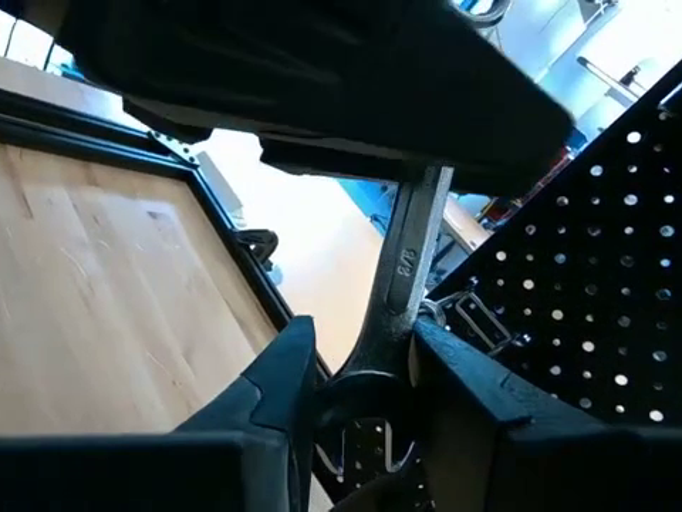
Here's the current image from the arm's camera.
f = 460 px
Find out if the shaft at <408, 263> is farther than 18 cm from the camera Nope
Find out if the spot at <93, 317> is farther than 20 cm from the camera Yep
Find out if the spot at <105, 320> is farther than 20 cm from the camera Yep
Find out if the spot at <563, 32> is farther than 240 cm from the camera Yep
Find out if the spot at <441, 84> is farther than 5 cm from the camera Yep
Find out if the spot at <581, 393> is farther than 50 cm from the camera Nope
